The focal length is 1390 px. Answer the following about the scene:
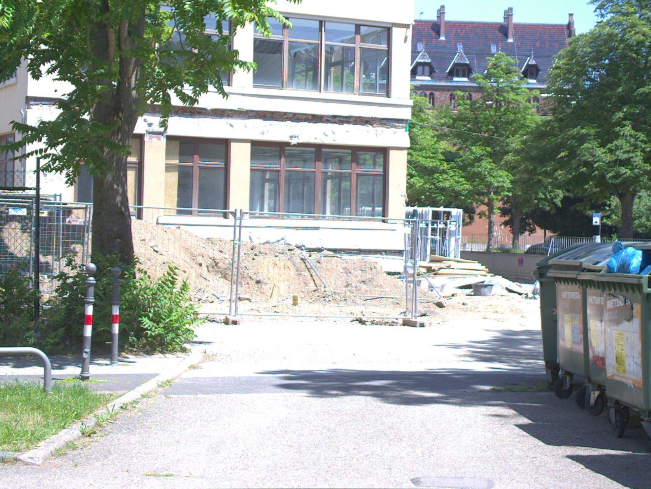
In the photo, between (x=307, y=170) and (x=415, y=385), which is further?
(x=307, y=170)

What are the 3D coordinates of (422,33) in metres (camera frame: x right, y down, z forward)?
(3.32, -7.17, 47.79)

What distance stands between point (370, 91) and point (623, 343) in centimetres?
3748

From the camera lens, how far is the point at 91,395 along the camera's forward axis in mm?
11560

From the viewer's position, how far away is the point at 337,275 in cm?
3490

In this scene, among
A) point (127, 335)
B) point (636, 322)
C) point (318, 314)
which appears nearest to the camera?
point (636, 322)

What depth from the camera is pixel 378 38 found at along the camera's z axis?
166 feet

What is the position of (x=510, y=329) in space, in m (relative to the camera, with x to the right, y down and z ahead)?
(3.54, 1.61, 26.65)

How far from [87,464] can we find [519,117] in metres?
59.6

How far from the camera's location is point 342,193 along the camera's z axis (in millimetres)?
53188

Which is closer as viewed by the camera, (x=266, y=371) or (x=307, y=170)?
(x=266, y=371)

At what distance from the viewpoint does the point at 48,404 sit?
10950 millimetres

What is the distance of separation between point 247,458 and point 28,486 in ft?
5.96

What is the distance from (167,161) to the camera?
43990 millimetres

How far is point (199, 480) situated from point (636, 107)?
50353 mm

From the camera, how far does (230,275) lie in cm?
3392

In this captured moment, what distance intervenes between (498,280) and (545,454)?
38.2m

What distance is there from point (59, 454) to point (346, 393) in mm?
5051

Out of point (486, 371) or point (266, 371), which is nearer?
point (266, 371)

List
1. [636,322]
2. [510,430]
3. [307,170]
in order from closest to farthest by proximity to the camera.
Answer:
[636,322]
[510,430]
[307,170]

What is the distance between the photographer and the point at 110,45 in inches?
663

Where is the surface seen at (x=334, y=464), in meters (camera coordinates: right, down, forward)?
(0.06, 1.49, 9.50)

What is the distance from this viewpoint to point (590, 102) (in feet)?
184
